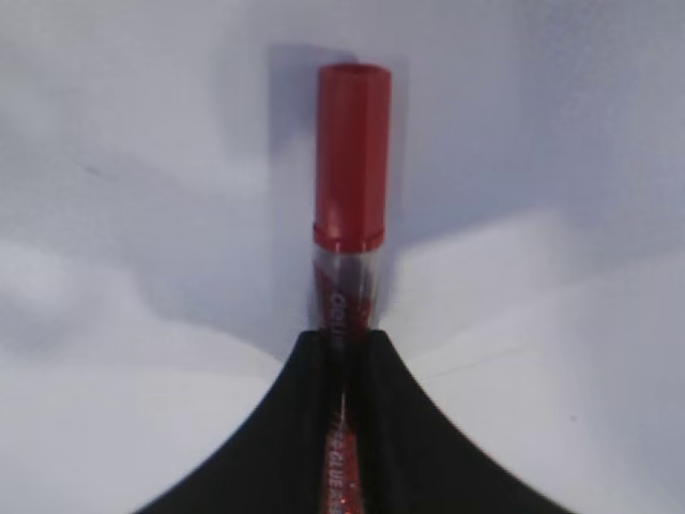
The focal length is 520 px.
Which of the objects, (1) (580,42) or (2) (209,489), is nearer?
(2) (209,489)

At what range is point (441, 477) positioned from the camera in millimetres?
67

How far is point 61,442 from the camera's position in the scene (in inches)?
5.60

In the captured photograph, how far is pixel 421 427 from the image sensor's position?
0.080 meters

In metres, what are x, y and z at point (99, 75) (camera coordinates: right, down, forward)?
(-0.044, -0.029, 0.095)

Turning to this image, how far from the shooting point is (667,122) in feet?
0.329

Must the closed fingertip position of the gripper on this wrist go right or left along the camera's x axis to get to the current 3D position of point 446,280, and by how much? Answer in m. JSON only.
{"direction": "right", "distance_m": 0.024}

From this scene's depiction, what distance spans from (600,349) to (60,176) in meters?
0.127

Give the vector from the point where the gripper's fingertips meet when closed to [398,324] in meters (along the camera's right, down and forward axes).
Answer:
(0.014, -0.005, 0.002)

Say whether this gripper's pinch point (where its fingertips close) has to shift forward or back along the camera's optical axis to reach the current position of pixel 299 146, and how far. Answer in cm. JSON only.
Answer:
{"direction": "back", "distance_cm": 2.0}

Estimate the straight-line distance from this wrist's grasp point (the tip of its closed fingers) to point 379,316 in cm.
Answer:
1.2

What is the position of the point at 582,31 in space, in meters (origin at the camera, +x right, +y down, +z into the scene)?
(0.041, -0.036, 0.092)

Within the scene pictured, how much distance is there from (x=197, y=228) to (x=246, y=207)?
1.2cm

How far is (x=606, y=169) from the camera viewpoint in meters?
0.105

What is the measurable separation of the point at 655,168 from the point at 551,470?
9.3cm

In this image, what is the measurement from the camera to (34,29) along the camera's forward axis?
0.091m

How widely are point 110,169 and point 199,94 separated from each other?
24mm

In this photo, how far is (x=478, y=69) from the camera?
0.312 feet

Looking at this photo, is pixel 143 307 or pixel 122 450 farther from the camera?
pixel 122 450

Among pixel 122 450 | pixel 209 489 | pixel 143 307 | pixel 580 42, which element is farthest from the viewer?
pixel 122 450

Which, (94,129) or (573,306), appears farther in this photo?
(573,306)

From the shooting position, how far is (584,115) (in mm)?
99

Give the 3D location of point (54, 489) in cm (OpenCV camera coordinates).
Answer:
(-8.4, 7.3, 15.3)

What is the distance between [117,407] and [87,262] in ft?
0.144

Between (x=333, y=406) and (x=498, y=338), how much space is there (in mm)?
43

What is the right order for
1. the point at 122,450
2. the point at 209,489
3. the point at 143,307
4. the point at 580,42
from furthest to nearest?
the point at 122,450, the point at 143,307, the point at 580,42, the point at 209,489

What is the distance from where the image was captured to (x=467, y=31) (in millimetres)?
92
